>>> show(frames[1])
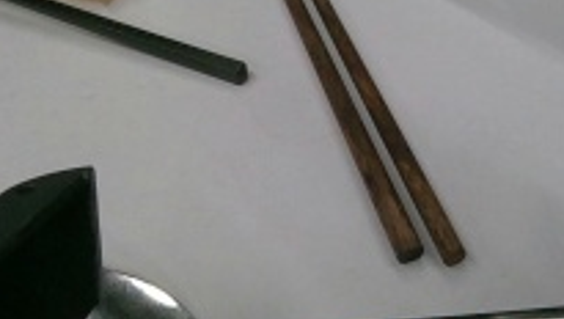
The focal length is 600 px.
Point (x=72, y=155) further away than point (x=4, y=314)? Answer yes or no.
Yes.

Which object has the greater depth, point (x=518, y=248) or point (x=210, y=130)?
Point (x=210, y=130), I'd say.

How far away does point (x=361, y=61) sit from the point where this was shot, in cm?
Somewhere near 19.3 centimeters.

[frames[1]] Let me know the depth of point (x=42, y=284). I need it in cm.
Approximately 7.0 centimeters.

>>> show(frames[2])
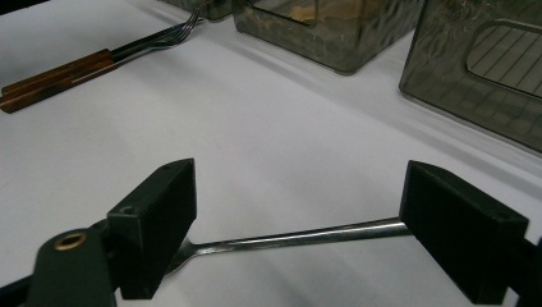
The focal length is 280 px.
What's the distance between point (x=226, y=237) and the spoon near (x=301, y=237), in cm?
They're about 3.8 centimeters apart.

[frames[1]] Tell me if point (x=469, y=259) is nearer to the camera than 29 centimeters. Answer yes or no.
Yes.

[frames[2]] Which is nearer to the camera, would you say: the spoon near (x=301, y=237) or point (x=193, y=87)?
It's the spoon near (x=301, y=237).

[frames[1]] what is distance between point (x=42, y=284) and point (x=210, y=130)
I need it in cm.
The distance is about 12.2 centimeters.

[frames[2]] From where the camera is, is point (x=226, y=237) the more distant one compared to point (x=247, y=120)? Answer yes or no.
No.

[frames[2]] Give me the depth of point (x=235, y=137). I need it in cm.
About 19.1 centimeters.

